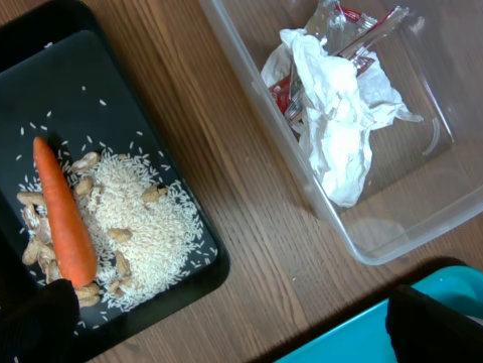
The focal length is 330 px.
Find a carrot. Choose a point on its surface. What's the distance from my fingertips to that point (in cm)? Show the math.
Where the fingertips would meet: pixel (231, 298), depth ≈ 9.5 cm
Carrot: pixel (69, 235), depth ≈ 28.1 cm
Ahead = object depth - fingertip depth = 28.1 - 9.5 = 18.6 cm
Right of the fingertips ≈ -14.1 cm
Down from the fingertips ≈ 1.2 cm
Total distance = √(ahead² + right² + down²) = √(18.6² + (-14.1)² + 1.2²) = 23.4 cm
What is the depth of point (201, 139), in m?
0.310
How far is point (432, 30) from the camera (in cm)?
30.1
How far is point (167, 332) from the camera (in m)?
0.320
